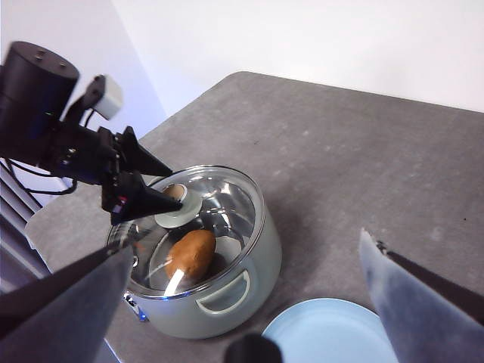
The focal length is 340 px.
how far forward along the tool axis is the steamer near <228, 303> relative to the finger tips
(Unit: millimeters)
234 mm
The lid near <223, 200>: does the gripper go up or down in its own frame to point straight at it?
Down
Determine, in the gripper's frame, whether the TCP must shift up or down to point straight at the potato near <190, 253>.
Down
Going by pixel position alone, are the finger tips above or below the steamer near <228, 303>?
Above
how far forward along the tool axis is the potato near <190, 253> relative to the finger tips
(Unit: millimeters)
306 mm
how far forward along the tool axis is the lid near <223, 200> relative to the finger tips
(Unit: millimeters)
413 mm
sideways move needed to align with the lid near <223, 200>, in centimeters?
Left 4.1 cm
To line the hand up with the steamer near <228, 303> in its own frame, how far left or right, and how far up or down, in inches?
Left 1.0 in, then down 9.1 in
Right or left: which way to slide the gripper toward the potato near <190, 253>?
Left
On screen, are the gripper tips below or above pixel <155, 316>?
Above
